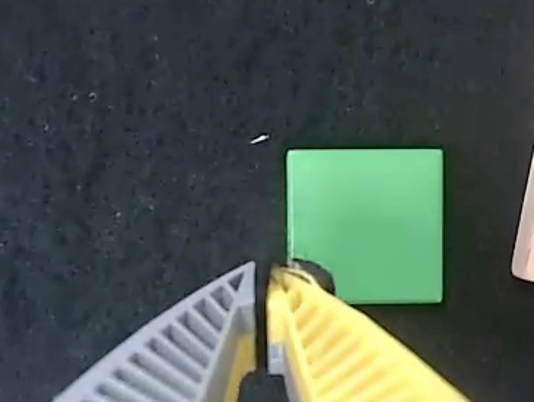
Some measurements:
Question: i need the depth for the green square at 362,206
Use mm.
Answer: Estimated at 149mm.

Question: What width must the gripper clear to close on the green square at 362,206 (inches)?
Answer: Maybe 1.4in.

